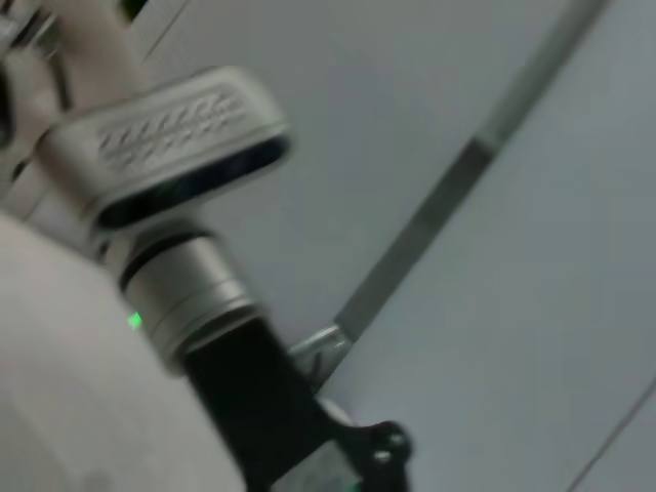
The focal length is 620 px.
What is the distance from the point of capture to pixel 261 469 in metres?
0.237

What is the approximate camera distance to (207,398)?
10.06 inches

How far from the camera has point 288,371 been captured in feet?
0.848

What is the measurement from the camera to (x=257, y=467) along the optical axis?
0.238m

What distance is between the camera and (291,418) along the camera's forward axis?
0.247m

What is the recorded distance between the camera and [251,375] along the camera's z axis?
25.8 centimetres

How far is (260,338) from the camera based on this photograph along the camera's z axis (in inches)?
10.46

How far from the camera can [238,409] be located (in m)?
0.252

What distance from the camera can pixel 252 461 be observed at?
0.240 metres
